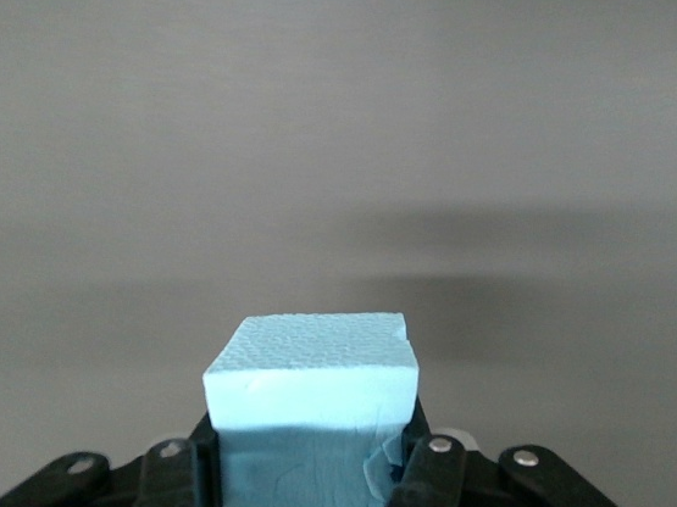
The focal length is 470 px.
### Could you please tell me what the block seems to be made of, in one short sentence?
It seems to be made of foam.

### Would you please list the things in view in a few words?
Light blue block, black gripper fingers, grey surface

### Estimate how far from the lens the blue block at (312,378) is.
12.8 cm

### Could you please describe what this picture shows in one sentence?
A black gripper is holding a light blue block in front of a plain, blurry grey surface.

